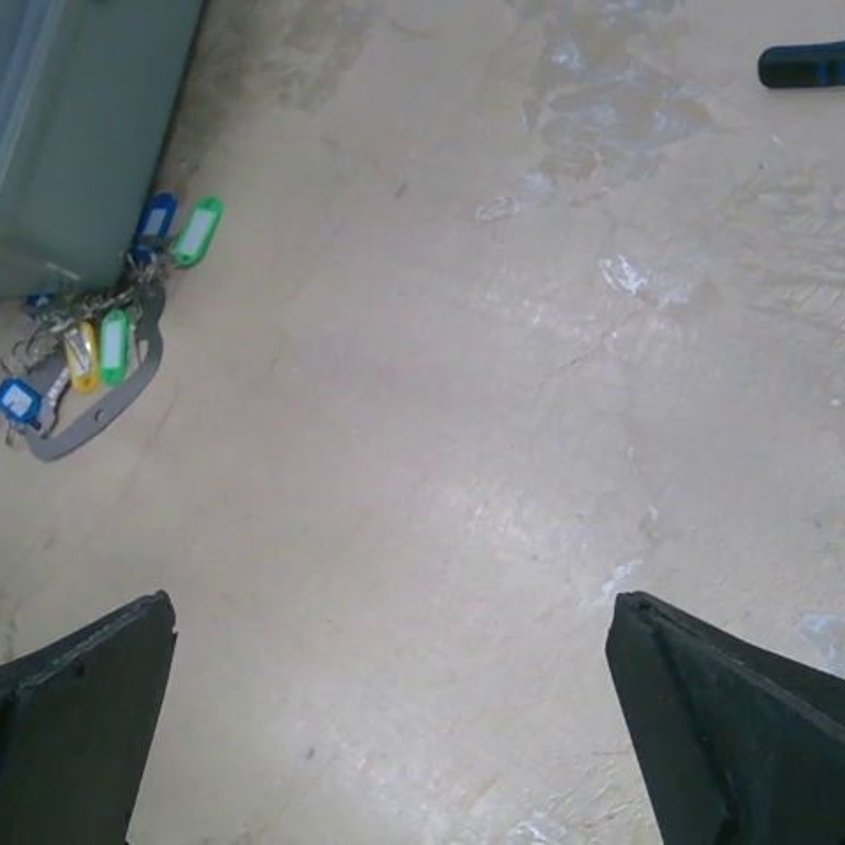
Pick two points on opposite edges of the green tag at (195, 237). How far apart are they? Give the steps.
Actual size ≈ 5.1 cm
Opposite edges: (181, 266), (216, 197)
Size in the image = sqrt((216 - 181)^2 + (266 - 197)^2) = 77 px
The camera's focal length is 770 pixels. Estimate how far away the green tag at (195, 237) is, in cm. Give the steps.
Distance = focal length * actual size / size in the image = 770 * 5.1 / 77 = 51.0 cm
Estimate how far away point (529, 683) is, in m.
0.314
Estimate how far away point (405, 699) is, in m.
0.338
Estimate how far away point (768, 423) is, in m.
0.297
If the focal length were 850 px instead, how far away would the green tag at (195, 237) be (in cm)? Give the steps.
Distance = focal length * actual size / size in the image = 850 * 5.1 / 77 = 56.3 cm
